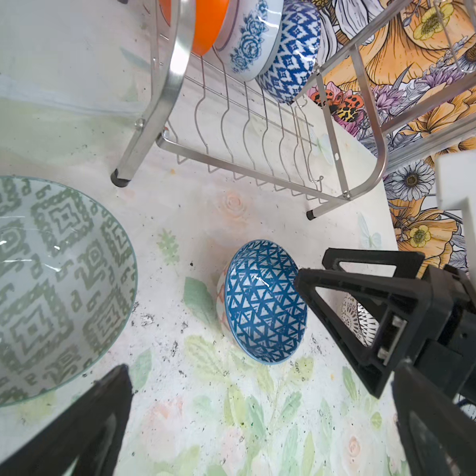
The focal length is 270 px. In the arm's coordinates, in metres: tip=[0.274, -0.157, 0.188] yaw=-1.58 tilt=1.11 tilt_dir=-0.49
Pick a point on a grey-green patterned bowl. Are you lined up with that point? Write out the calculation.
Grey-green patterned bowl: at (3, 288)
Where the gripper would land if lowered straight down: (107, 375)
Error right in the image ≈ -0.077 m
Error up in the image ≈ 0.049 m
Image right, in the arm's axes = (cos(yaw), sin(yaw)) = (cos(-1.58), sin(-1.58)) = (-0.009, -1.000)
Image up, in the arm's axes = (-sin(yaw), cos(yaw)) = (1.000, -0.009)
Move = error right × image right + error up × image up = -0.077 × (-0.009, -1.000) + 0.049 × (1.000, -0.009) = (0.050, 0.077) m
New position = tip + move = (0.274, -0.157) + (0.050, 0.077) = (0.324, -0.080) m
Distance to move = √(0.050² + 0.077²) = 0.092 m
Lined up (within 0.02 m)? 0.092 ≥ 0.02, so no
